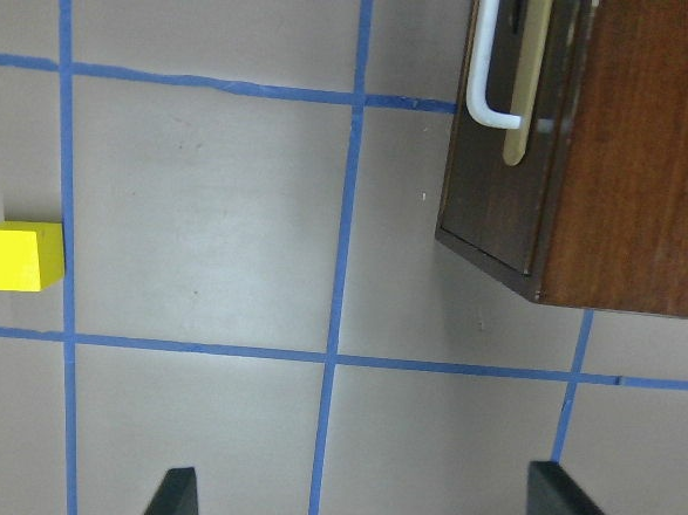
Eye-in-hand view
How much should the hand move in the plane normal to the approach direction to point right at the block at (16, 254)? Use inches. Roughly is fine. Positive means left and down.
(10, -2)
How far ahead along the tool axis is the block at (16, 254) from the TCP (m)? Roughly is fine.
0.29
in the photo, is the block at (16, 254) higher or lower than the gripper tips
higher
